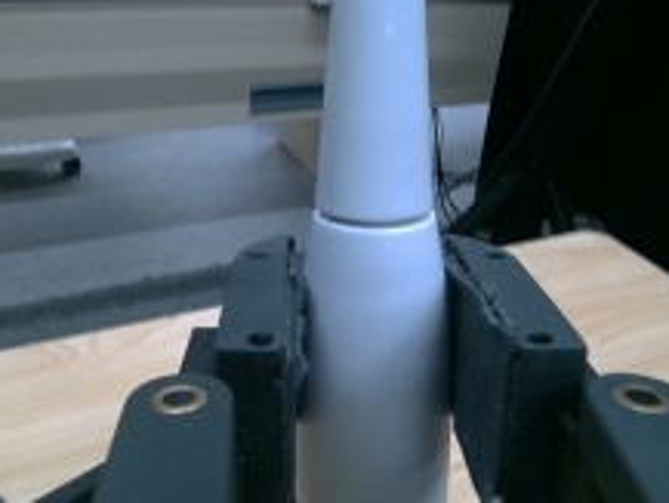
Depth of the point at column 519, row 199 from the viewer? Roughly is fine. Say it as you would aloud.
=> One hundred forty-seven centimetres
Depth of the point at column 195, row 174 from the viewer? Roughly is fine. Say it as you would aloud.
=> One hundred eighty-seven centimetres
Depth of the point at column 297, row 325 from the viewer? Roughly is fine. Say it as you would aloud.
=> Nine centimetres
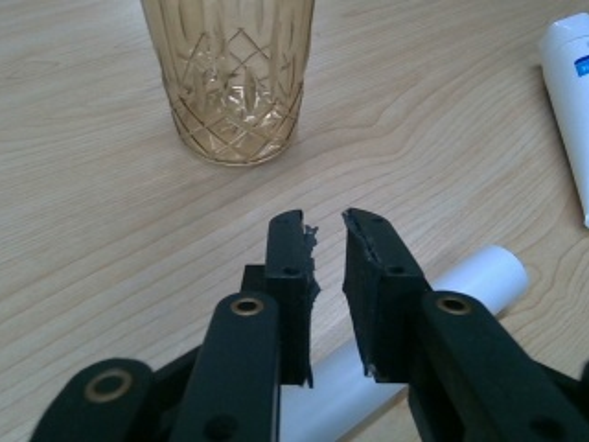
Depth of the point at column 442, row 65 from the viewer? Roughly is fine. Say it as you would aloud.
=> Twenty-nine centimetres
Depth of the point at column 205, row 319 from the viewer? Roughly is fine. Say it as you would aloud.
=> Seventeen centimetres
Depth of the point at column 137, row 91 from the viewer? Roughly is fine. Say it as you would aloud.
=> Twenty-five centimetres
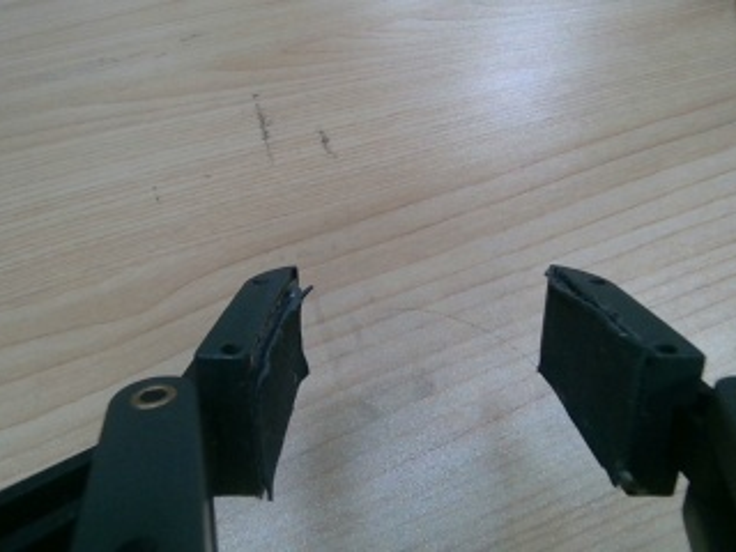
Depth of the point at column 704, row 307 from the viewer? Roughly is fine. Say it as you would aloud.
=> Fourteen centimetres
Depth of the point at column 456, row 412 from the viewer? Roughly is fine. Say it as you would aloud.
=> Thirteen centimetres
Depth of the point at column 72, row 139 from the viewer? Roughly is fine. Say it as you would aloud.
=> Twenty centimetres
